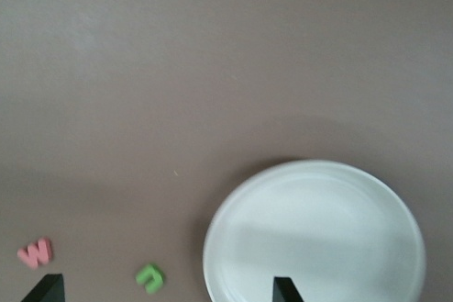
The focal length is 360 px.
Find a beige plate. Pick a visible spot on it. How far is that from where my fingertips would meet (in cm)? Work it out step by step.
Where the fingertips would meet: at (171, 284), depth ≈ 16.4 cm
Beige plate: at (315, 250), depth ≈ 34.5 cm
Forward = object depth - fingertip depth = 34.5 - 16.4 = 18.1 cm
Right of the fingertips ≈ 12.9 cm
Down from the fingertips ≈ 3.2 cm
Total distance = sqrt(forward^2 + right^2 + down^2) = sqrt(18.1^2 + 12.9^2 + 3.2^2) = 22.5 cm
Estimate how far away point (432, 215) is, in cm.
33.3
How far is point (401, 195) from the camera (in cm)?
33.3
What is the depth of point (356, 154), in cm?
33.0
